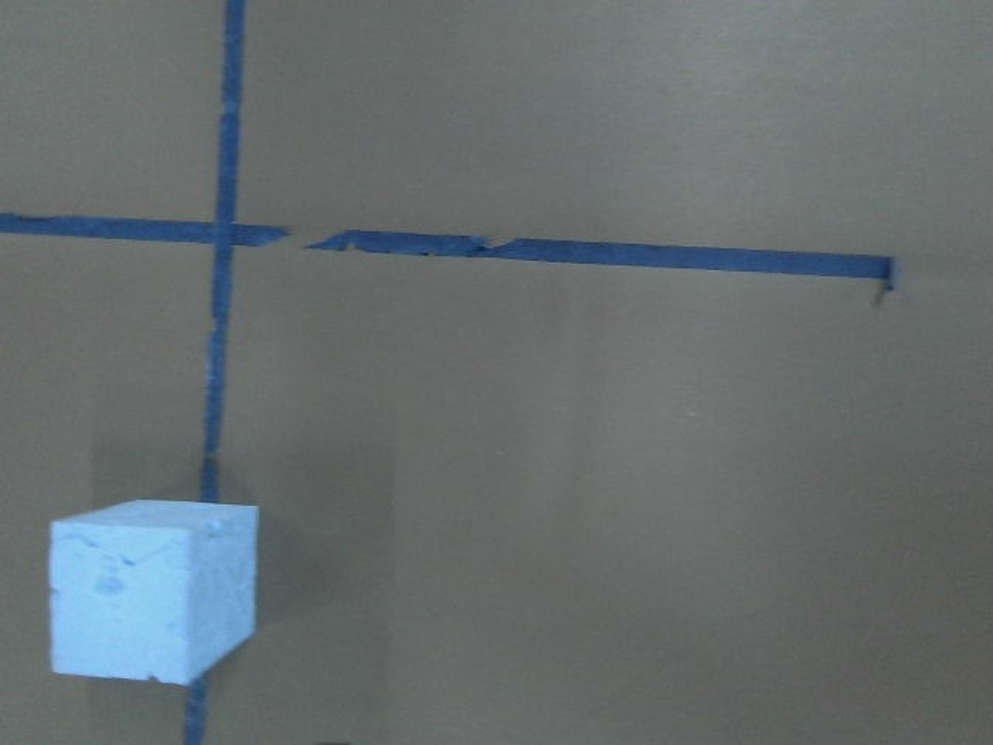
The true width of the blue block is 8.1 cm.
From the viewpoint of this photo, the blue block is 27.7 cm away.
